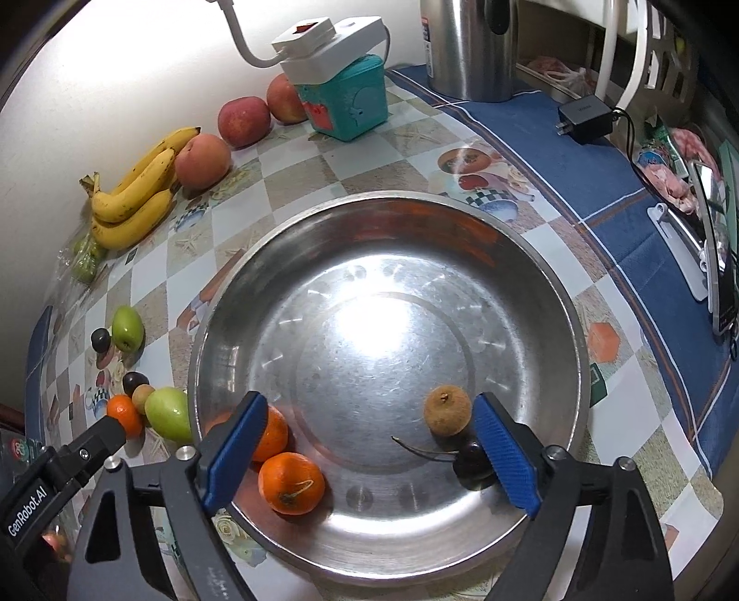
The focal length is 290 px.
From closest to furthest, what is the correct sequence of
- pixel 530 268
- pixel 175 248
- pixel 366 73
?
pixel 530 268
pixel 366 73
pixel 175 248

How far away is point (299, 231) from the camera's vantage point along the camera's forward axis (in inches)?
7.32

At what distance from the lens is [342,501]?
14.3cm

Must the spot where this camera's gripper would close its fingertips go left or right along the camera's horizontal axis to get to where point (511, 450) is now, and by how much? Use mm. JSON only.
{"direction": "right", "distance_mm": 43}

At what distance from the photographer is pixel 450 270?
182 mm

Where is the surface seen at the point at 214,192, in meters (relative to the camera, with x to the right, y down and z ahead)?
(-0.181, -0.148, 0.274)

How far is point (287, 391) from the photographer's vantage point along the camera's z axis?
17.5 centimetres

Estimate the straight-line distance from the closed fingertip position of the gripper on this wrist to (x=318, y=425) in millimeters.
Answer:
55

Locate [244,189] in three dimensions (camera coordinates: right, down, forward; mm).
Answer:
(-133, -138, 261)

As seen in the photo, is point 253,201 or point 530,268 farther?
point 253,201

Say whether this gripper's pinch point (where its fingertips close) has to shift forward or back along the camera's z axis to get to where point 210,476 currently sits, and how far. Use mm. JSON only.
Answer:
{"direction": "back", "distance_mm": 69}

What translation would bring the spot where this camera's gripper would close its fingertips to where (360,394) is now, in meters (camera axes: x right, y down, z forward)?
(-0.006, 0.009, 0.037)

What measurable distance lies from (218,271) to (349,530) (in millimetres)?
226

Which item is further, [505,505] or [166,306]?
[166,306]

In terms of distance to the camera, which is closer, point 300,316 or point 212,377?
point 212,377

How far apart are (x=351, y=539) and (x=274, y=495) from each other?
51mm

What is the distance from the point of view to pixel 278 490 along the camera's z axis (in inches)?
4.75

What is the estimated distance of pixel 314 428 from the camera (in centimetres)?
16.3

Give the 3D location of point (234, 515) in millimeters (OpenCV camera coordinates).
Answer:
(-75, 111, 118)

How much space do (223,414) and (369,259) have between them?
5.72 inches

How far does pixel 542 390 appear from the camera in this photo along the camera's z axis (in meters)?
0.136

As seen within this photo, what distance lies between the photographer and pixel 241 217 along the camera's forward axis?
0.243m

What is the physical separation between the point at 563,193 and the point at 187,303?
0.356m

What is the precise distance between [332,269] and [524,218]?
157 mm

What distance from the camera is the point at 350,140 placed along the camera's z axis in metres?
0.262

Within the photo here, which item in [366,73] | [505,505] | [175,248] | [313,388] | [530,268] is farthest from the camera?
[175,248]

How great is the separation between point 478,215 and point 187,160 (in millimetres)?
311
